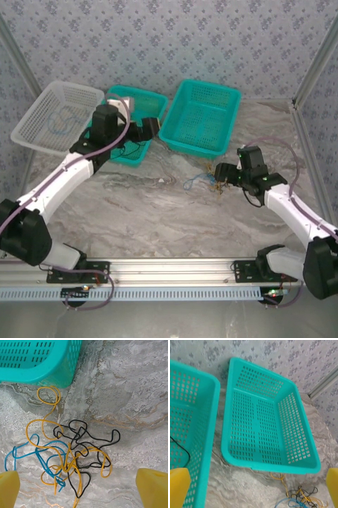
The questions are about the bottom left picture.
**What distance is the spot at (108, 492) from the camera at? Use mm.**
181 mm

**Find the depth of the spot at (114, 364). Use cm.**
20.9 cm

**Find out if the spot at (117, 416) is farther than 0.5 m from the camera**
nope

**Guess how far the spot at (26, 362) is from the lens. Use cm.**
24.7 cm

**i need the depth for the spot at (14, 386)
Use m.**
0.249 m

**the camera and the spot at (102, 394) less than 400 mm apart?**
yep

